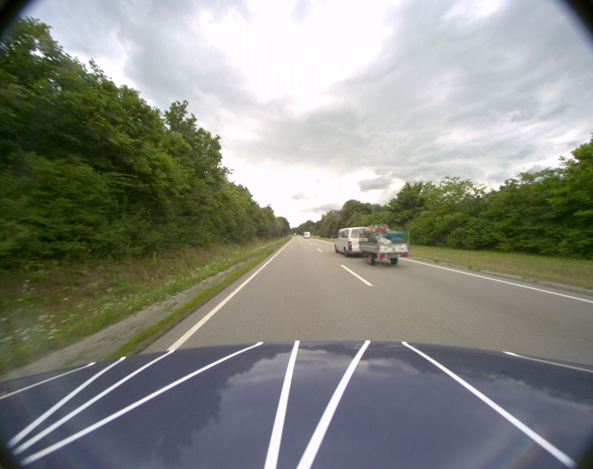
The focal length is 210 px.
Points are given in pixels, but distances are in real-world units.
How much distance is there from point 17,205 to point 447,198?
3327cm

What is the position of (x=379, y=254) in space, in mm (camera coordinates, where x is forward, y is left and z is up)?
(8487, -3327, -713)

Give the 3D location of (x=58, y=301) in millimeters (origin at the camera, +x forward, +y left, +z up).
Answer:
(5234, 6005, -1635)

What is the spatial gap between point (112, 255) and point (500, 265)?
19346 mm

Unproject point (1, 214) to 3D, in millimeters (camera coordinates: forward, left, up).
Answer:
(4757, 6777, 517)

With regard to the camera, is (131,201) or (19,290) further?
(131,201)

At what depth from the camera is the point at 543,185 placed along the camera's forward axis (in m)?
16.4

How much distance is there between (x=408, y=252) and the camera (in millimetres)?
6716

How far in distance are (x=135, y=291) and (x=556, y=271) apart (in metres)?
18.3

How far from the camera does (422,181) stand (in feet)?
129

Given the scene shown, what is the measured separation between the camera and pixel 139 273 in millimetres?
8244

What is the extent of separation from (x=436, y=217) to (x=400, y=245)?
27.9 m

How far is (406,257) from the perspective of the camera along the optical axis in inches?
262

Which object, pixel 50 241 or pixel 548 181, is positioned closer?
pixel 50 241

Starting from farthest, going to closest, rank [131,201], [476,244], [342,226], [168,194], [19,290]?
[342,226] → [476,244] → [168,194] → [131,201] → [19,290]

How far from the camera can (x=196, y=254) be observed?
13.8 metres

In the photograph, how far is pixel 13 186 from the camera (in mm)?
5526

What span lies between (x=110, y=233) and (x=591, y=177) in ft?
84.8

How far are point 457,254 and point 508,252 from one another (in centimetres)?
462

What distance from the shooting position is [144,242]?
9.41 meters

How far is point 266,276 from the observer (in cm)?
858

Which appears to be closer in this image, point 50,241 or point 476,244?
point 50,241

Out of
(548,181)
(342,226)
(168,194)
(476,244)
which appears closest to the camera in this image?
(168,194)
